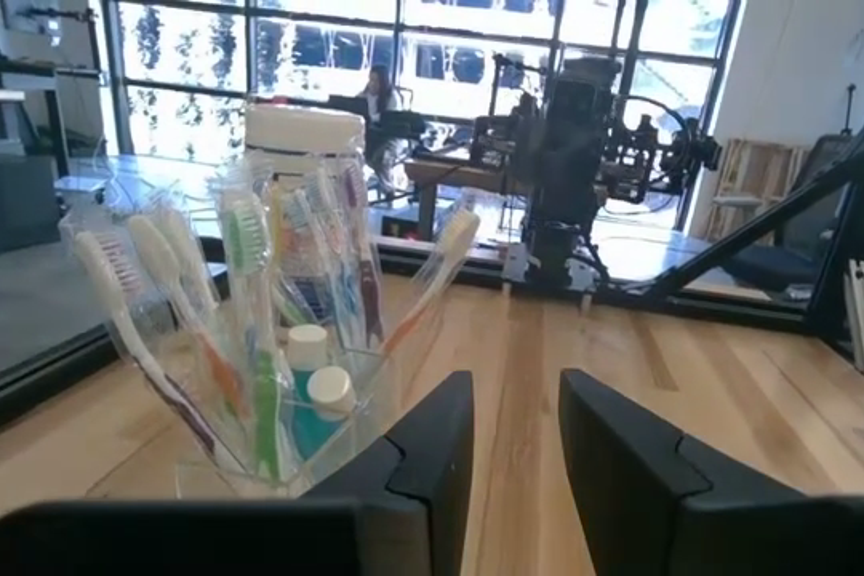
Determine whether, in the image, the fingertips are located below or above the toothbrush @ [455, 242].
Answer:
below
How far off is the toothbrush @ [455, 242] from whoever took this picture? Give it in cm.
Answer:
30.7 cm
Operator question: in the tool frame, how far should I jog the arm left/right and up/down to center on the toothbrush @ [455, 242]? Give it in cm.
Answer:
left by 2.2 cm and down by 2.1 cm
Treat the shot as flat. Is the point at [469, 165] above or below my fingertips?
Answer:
above
